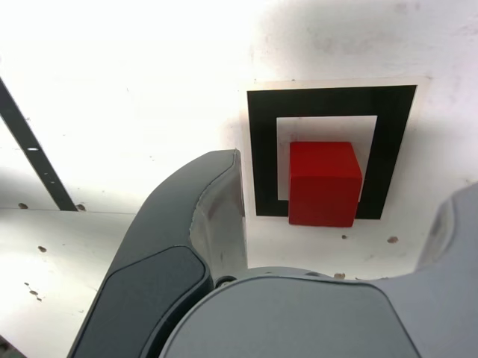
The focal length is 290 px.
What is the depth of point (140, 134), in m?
0.212
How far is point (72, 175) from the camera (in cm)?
24.7
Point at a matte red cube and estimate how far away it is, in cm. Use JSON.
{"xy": [326, 175], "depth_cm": 16.6}
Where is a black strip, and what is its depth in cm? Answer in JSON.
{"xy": [10, 113], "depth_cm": 21.7}
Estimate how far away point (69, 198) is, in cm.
26.5
